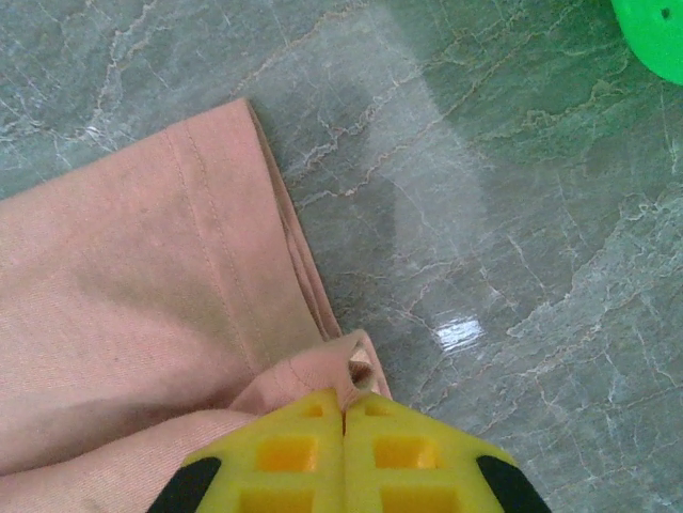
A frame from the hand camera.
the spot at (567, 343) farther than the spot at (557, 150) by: 24 mm
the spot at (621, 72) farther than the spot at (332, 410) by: 56 mm
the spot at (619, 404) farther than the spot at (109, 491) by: 36 mm
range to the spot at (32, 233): 142 mm
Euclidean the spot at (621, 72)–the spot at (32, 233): 206 mm
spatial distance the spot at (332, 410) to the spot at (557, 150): 119 mm
